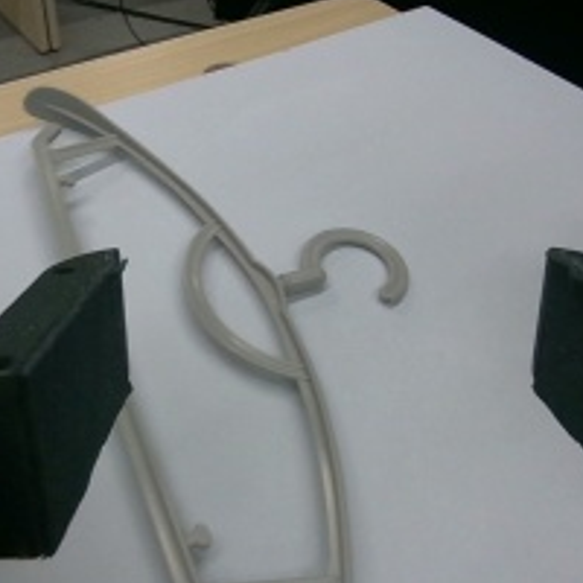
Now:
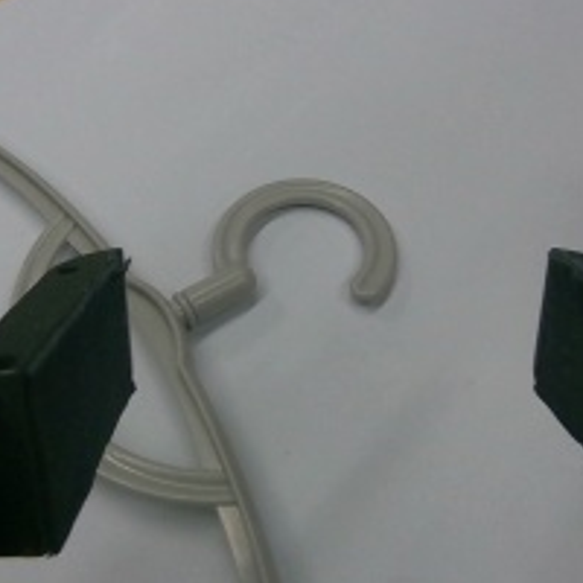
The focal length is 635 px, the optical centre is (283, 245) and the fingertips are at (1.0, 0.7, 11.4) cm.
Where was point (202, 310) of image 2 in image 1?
[293, 287]
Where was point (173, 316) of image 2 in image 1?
[280, 286]
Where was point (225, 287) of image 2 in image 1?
[308, 277]
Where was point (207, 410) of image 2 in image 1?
[296, 341]
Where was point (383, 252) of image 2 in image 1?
[400, 275]
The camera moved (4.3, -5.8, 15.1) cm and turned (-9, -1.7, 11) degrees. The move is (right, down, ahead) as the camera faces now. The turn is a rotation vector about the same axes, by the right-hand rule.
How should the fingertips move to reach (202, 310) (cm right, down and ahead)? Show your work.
Same point in image 1: (293, 287)
Lens distortion: small
Corrected for the turn = (293, 287) rotated by (9, 1.7, -11) degrees = (310, 183)
Shift in y = 183 − 310 = -127 px
Pixels from centre = 183 − 245 = -62 px
Depth = (focal length × move down − pixels from centre × move ahead) ÷ shift = (635 × (-5.8) − (-62) × 15.1) ÷ (-127) = (-3683 − (-936.2)) ÷ (-127) = -2746.8 ÷ (-127) = 21.6 cm
Right of the camera = (x − centre x) × depth ÷ focal length = (202 − 283) × 21.6 ÷ 635 = -2.8 cm
Down from the camera = (y − centre y) × depth ÷ focal length = (310 − 245) × 21.6 ÷ 635 = 2.2 cm
Offset = (right, down, depth) − fingertips = (-2.8, 2.2, 21.6) − (1.0, 0.7, 11.4) = (-3.8, 1.5, 10.2) cm
Is that point where the fingertips would close? no
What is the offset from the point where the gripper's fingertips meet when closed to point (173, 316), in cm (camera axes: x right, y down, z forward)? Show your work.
Same point in image 1: (280, 286)
Lens distortion: small
Corrected for the turn = (280, 286) rotated by (9, 1.7, -11) degrees = (297, 185)
Shift in y = 185 − 316 = -131 px
Pixels from centre = 185 − 245 = -60 px
Depth = (focal length × move down − pixels from centre × move ahead) ÷ shift = (635 × (-5.8) − (-60) × 15.1) ÷ (-131) = (-3683 − (-906)) ÷ (-131) = -2777 ÷ (-131) = 21.2 cm
Right of the camera = (x − centre x) × depth ÷ focal length = (173 − 283) × 21.2 ÷ 635 = -3.7 cm
Down from the camera = (y − centre y) × depth ÷ focal length = (316 − 245) × 21.2 ÷ 635 = 2.4 cm
Offset = (right, down, depth) − fingertips = (-3.7, 2.4, 21.2) − (1.0, 0.7, 11.4) = (-4.7, 1.7, 9.8) cm
Is that point where the fingertips would close? no
